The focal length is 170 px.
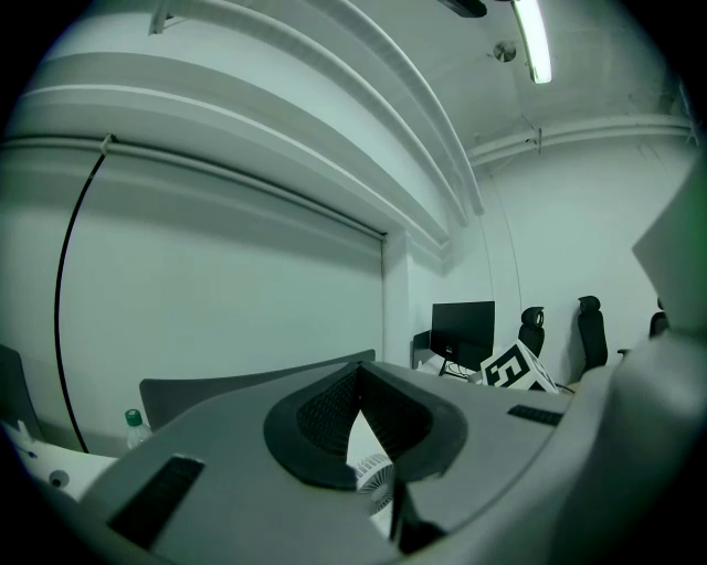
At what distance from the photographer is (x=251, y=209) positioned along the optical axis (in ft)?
2.125

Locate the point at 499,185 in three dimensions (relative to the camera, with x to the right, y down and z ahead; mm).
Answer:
(1747, -1154, 1474)

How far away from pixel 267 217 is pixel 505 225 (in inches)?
87.77

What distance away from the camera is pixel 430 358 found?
3.892ft

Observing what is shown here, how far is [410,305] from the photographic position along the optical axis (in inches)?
43.63

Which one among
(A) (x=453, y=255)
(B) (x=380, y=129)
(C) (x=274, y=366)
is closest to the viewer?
(C) (x=274, y=366)

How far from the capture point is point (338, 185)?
775mm

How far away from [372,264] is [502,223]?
5.346ft

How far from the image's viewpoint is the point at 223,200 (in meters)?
0.561

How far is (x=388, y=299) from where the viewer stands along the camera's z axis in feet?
3.968

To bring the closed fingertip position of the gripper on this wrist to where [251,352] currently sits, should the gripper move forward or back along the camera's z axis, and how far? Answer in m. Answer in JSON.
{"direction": "forward", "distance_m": 0.475}

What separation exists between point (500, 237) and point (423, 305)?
125.1 cm

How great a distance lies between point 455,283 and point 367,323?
129.6cm

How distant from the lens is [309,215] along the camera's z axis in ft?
2.853

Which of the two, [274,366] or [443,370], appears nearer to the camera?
[274,366]

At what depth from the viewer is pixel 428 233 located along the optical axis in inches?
65.99

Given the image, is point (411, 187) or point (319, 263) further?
point (411, 187)

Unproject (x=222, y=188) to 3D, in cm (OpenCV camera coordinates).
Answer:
(-57.4, -40.5, 55.6)

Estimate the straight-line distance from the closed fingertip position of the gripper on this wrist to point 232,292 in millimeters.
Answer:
669

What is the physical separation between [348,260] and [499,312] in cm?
165.5

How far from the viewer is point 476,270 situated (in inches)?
63.94

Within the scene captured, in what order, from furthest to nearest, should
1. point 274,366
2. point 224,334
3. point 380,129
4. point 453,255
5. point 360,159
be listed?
point 453,255 → point 380,129 → point 360,159 → point 274,366 → point 224,334

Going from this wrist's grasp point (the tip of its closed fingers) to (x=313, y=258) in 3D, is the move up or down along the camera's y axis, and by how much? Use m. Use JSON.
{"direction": "up", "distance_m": 0.171}

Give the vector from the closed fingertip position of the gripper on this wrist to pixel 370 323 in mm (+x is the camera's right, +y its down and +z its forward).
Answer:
(98, 237, 998)

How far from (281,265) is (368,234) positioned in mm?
706

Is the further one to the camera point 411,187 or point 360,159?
point 411,187

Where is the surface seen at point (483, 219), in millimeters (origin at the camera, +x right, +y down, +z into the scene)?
(1505, -732, 1614)
